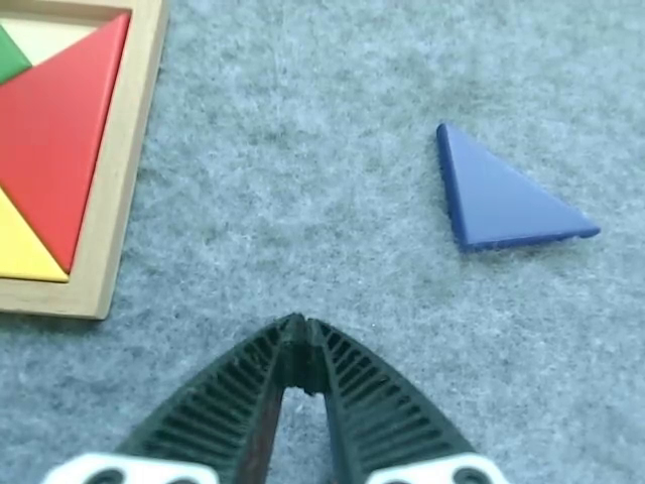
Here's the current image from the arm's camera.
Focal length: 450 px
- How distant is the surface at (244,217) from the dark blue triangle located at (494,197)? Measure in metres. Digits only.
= 0.086
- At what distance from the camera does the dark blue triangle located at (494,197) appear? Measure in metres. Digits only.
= 0.155
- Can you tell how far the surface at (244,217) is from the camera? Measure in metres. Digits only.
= 0.155
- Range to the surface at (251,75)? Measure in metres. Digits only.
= 0.171
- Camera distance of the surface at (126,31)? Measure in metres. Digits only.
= 0.163
